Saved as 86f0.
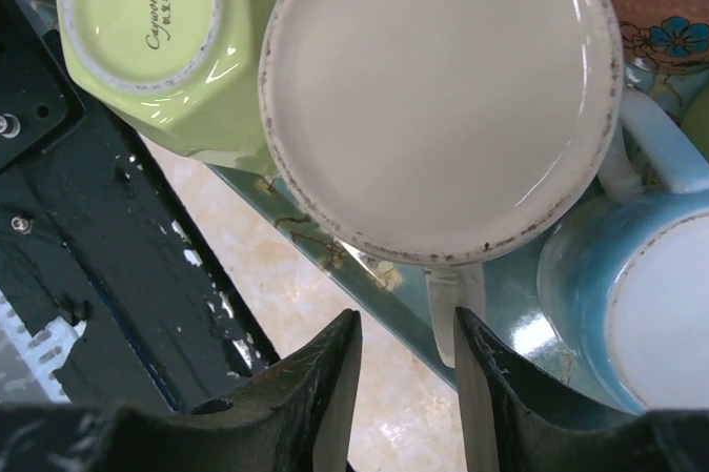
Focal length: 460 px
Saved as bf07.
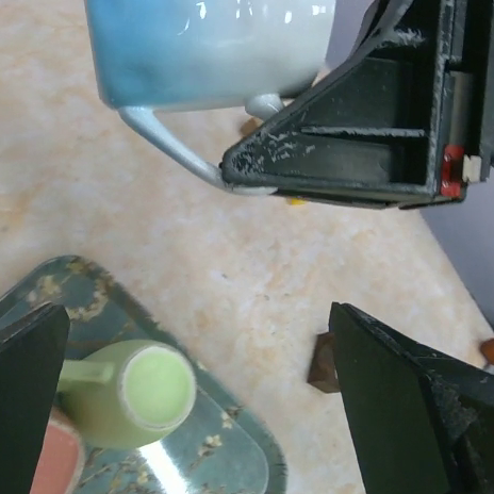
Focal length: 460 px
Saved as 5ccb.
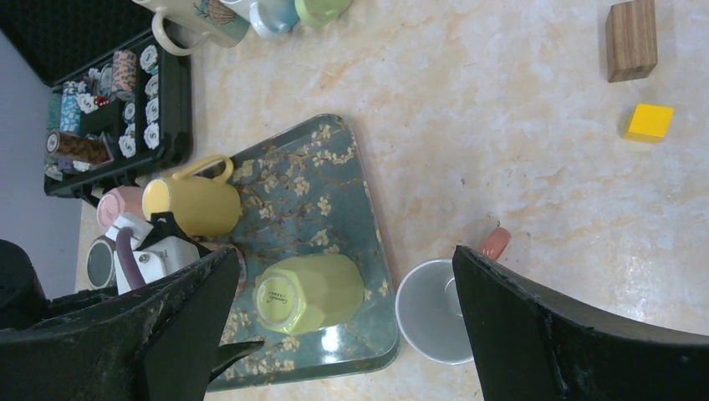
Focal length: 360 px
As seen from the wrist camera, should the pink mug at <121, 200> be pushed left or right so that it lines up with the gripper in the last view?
right
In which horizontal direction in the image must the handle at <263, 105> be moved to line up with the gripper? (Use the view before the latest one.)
left
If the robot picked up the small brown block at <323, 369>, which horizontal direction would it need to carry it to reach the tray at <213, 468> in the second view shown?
left
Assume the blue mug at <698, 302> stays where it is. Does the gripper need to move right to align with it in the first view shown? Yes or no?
yes
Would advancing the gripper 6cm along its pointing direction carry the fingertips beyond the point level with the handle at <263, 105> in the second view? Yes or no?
no
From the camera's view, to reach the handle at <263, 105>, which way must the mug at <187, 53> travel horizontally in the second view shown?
right
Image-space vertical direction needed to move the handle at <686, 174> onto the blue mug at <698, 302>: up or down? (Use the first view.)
down
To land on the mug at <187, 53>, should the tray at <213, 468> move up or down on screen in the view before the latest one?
up
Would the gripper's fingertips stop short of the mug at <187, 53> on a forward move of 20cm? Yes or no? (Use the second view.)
no
